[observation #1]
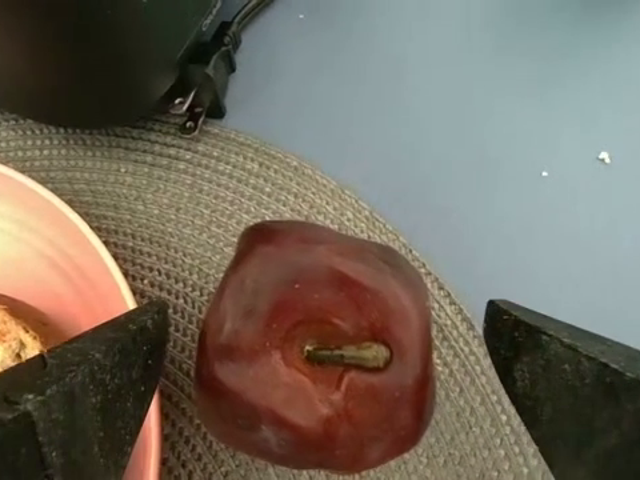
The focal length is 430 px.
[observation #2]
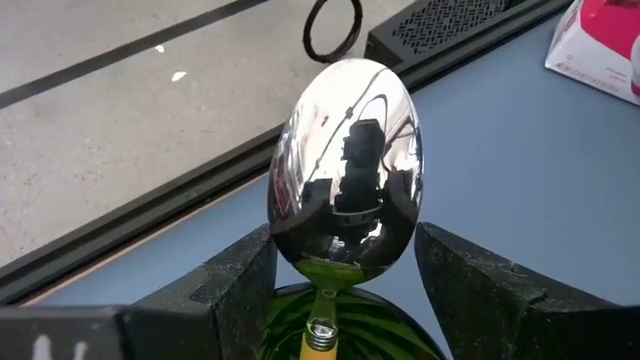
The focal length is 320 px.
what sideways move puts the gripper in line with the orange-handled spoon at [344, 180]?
0.004 m left
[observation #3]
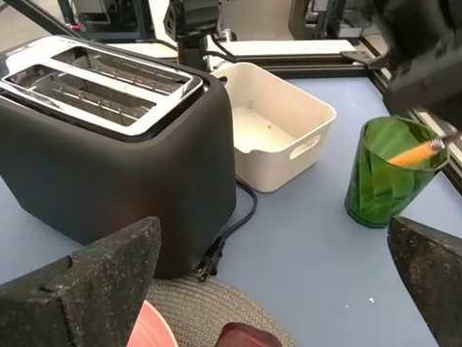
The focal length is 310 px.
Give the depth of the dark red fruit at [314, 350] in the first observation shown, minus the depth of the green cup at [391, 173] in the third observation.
-0.229 m
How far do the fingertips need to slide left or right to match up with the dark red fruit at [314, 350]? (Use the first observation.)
0.004 m left
